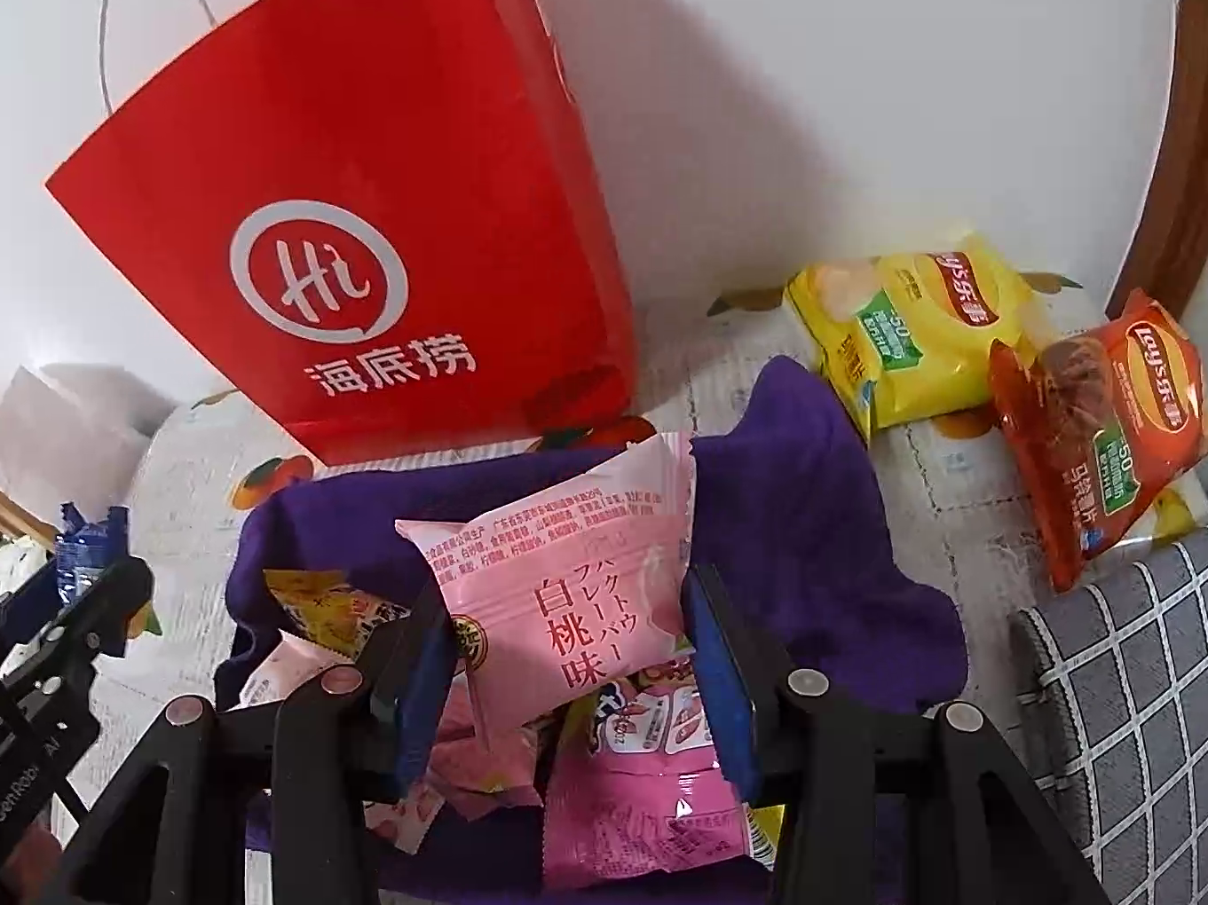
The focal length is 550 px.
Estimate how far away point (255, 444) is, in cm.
40.0
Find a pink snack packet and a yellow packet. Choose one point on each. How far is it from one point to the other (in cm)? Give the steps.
Pink snack packet: pixel (562, 584), depth ≈ 10.4 cm
Yellow packet: pixel (902, 327), depth ≈ 24.4 cm
Difference across the image ≈ 19.2 cm
Depth difference = 24.4 − 10.4 = 14.0 cm
Total distance = √(difference across the image² + depth difference²) = √(19.2² + 14.0²) = 23.8 cm
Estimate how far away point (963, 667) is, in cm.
15.5
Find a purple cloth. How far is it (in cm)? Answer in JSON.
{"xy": [788, 520], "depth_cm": 23.5}
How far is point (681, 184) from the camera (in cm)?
30.3
